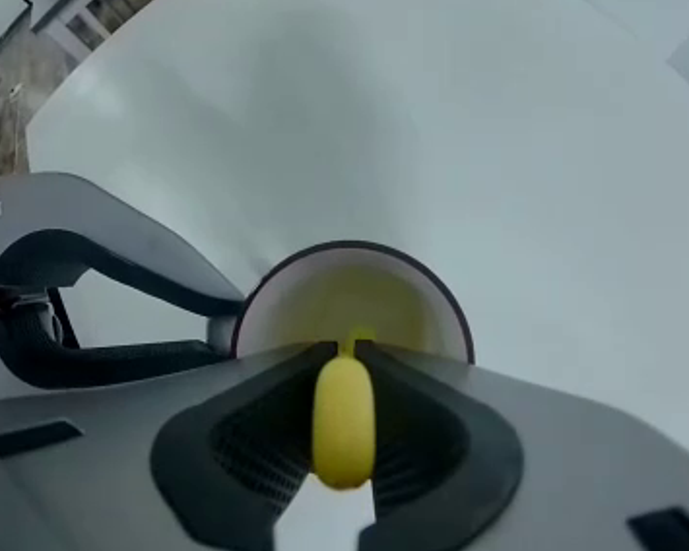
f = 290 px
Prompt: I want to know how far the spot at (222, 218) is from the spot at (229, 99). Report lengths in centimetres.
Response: 10.8 centimetres.

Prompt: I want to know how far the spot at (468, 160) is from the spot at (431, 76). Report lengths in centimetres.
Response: 7.8 centimetres.

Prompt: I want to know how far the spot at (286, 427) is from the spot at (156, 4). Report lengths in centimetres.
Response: 48.4 centimetres.

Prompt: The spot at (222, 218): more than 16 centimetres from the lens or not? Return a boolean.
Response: True

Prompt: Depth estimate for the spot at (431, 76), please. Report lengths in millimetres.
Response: 189 millimetres.

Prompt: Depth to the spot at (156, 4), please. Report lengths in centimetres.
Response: 24.4 centimetres.

